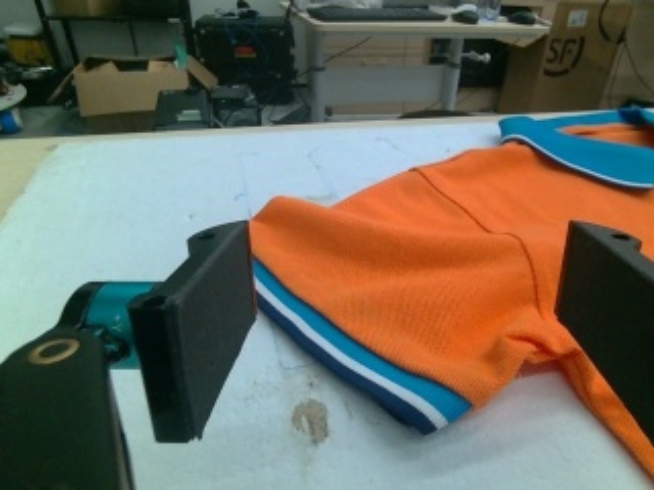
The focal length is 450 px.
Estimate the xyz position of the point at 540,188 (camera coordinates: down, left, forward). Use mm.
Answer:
(-39, -147, 292)

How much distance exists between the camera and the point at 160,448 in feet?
0.465

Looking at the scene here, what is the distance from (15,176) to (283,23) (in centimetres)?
247.3

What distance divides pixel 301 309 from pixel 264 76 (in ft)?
8.705

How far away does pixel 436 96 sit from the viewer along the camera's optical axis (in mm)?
2013

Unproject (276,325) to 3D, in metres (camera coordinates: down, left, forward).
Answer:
(0.033, 0.020, 0.186)

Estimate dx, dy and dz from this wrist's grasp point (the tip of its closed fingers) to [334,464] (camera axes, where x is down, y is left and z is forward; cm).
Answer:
(6.5, 1.8, 2.6)

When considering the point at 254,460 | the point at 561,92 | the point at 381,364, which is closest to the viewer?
the point at 254,460

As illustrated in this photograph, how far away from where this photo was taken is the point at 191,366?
2.92 inches

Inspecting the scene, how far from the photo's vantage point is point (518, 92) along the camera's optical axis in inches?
104.40

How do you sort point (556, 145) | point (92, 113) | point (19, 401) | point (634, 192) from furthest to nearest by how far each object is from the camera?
1. point (92, 113)
2. point (556, 145)
3. point (634, 192)
4. point (19, 401)

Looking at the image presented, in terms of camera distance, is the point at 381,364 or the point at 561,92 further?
the point at 561,92

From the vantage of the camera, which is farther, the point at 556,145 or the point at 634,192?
the point at 556,145

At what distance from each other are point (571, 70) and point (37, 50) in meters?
3.009

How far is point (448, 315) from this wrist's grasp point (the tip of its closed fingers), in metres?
0.076

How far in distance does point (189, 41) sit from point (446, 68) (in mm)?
1466

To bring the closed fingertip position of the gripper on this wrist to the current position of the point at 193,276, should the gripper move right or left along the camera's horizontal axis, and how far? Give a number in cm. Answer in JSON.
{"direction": "left", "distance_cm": 4.3}

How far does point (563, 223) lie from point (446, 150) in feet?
0.422

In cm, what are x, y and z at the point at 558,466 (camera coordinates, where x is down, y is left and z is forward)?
(7.0, -7.3, 13.2)

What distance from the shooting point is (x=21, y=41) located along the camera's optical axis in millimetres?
2526

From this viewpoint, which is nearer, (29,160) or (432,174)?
(432,174)

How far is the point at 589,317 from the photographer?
91mm

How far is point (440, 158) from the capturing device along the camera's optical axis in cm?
33.9

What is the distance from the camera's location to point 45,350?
0.066m

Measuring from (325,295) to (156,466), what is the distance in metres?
0.087

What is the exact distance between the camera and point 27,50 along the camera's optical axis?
8.375 feet

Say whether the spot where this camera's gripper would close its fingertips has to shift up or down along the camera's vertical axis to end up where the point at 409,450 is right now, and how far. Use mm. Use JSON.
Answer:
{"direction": "down", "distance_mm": 63}
